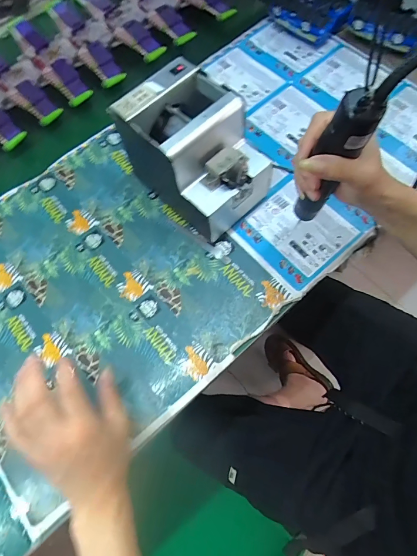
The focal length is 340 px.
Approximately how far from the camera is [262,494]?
56.5 centimetres

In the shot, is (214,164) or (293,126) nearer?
(214,164)

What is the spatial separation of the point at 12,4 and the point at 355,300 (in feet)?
3.22

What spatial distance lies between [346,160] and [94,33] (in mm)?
647

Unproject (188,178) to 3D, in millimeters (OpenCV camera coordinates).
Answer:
(-26, -132, 449)

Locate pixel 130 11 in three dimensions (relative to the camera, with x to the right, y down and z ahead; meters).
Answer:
(-0.166, -0.564, 0.710)

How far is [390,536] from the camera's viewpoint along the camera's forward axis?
1.357ft

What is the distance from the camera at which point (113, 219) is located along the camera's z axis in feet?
1.76

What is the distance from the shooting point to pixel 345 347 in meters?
0.58

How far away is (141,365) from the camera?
1.480 ft

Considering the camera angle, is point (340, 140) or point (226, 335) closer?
point (340, 140)

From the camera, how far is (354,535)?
448 mm

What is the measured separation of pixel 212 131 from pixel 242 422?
20.30 inches

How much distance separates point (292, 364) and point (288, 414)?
40.1cm

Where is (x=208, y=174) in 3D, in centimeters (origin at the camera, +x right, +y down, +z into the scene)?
(0.0, -13.6, 44.1)

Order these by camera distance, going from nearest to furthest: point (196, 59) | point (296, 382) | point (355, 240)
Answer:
point (355, 240), point (196, 59), point (296, 382)

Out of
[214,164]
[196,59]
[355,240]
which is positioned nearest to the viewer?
[214,164]

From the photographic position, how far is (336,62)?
1.991 feet

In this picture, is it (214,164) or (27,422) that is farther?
(214,164)

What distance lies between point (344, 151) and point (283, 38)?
1.570 feet

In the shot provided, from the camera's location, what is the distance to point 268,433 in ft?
2.04

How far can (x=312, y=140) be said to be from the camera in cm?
33.5

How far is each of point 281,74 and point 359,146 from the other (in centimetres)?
41.6
